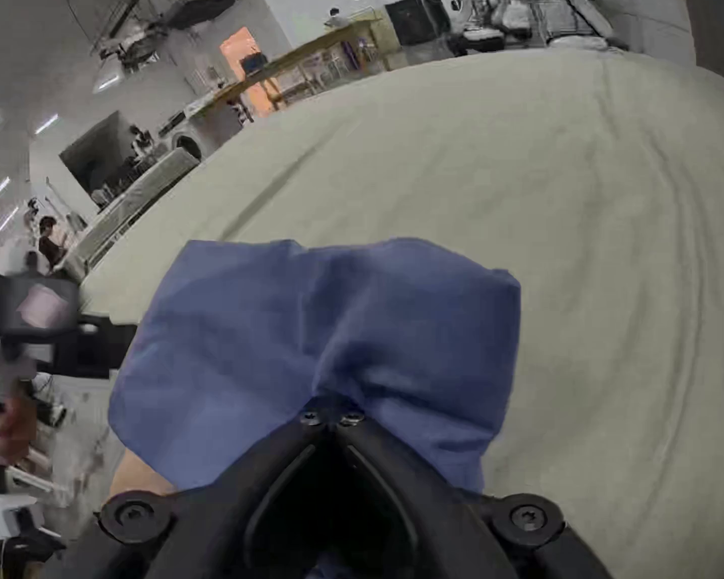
Q: Which has the larger distance to the camera, point (x=518, y=106) or point (x=163, y=57)?
[a] point (x=518, y=106)
[b] point (x=163, y=57)
A: b
Q: What is the depth value of point (x=488, y=157)?
[a] 23.2 centimetres
[b] 16.1 centimetres
A: a
Q: What's the range from the camera to point (x=103, y=240)?
[a] 253.1 centimetres
[b] 59.7 centimetres
[c] 122.9 centimetres
A: c
Q: What is the depth value of point (x=530, y=223)?
[a] 16.7 centimetres
[b] 3.4 centimetres
[c] 9.8 centimetres
[d] 5.7 centimetres
A: a
Q: Does point (x=496, y=421) lie beyond 6 centimetres of the camera?
[a] No
[b] Yes
A: b
Q: does point (x=397, y=37) exceed 300 centimetres in distance from the camera
[a] No
[b] Yes
A: b
